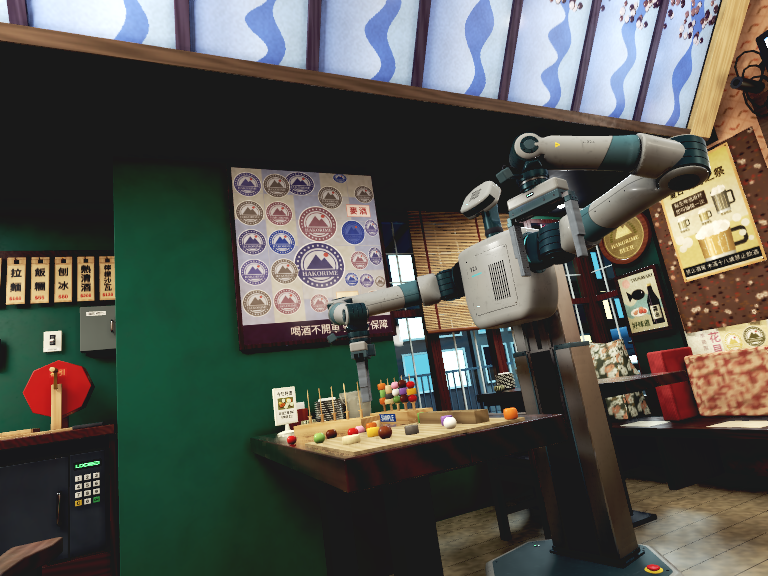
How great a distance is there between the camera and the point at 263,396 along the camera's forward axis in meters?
2.227

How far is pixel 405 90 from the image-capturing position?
2077 mm

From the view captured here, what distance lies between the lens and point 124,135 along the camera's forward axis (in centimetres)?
210.8

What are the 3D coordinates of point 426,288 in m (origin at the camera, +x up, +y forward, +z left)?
(-0.002, 1.730, -0.160)

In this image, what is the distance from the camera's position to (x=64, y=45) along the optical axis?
1552 mm

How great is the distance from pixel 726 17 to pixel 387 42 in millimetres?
2195

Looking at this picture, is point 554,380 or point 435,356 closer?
point 554,380

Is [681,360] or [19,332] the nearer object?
[19,332]

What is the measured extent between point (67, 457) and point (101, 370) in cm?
64.9

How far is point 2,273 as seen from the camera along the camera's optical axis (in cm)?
243.0

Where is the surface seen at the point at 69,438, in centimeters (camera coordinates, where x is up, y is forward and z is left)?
(-61.7, 189.0, 129.0)

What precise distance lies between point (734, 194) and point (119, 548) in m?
3.927

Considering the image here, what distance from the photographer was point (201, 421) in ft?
6.873

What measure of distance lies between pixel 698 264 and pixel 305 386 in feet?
9.224

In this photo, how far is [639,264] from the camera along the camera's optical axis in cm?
359.0

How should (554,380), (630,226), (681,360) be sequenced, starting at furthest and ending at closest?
(630,226), (681,360), (554,380)

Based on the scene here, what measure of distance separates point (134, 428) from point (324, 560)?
3.445 feet

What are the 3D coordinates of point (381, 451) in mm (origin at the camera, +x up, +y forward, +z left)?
(-334, 940, 5)

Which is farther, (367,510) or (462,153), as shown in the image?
(462,153)

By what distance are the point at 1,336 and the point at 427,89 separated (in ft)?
8.081

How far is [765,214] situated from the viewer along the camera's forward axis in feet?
9.350

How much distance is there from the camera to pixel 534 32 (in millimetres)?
2276

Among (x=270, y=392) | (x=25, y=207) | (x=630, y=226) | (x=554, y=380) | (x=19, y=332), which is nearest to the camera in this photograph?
(x=554, y=380)
